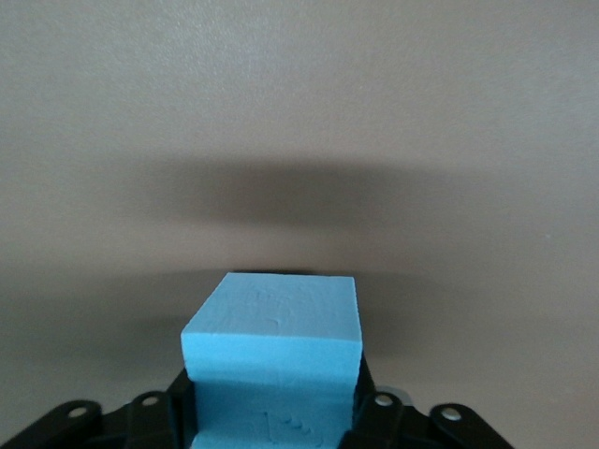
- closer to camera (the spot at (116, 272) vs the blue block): the blue block
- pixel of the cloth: not in view
